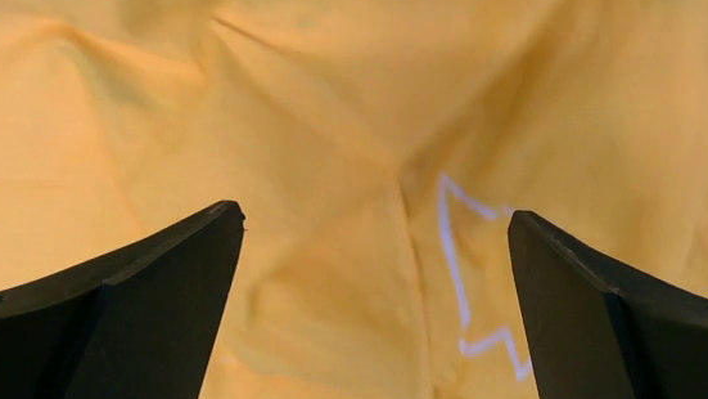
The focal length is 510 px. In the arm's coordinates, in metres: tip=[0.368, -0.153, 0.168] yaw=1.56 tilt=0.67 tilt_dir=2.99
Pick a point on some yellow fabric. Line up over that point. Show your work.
Yellow fabric: pixel (368, 79)
Going straight down, the gripper lands at: (355, 133)
Error right in the image ≈ 0.008 m
Error up in the image ≈ 0.030 m
Image right, in the arm's axes = (cos(yaw), sin(yaw)) = (cos(1.56), sin(1.56)) = (0.011, 1.000)
Image up, in the arm's axes = (-sin(yaw), cos(yaw)) = (-1.000, 0.011)
Move = error right × image right + error up × image up = 0.008 × (0.011, 1.000) + 0.030 × (-1.000, 0.011) = (-0.030, 0.008) m
New position = tip + move = (0.368, -0.153) + (-0.030, 0.008) = (0.338, -0.145) m
Distance to move = √((-0.030)² + 0.008²) = 0.031 m
Lined up already (within 0.02 m)? 0.031 ≥ 0.02, so no
